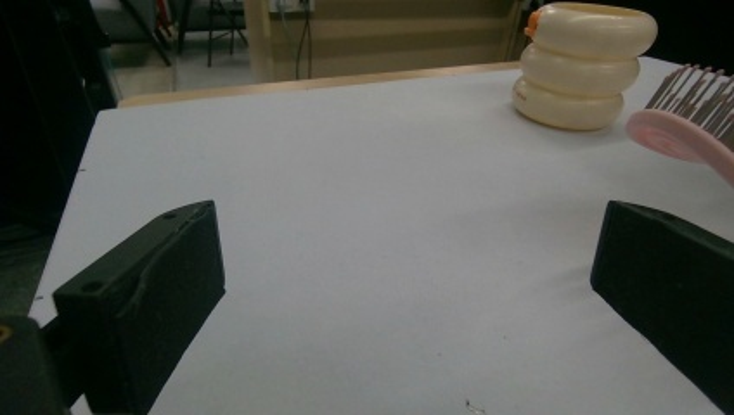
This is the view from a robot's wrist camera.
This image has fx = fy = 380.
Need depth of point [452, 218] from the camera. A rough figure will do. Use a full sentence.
In camera coordinates, point [452, 218] has a depth of 23 centimeters.
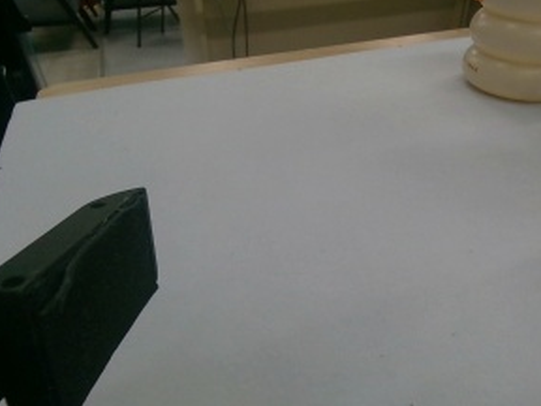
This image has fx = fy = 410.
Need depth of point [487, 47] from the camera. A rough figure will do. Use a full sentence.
In camera coordinates, point [487, 47] has a depth of 33 centimeters.
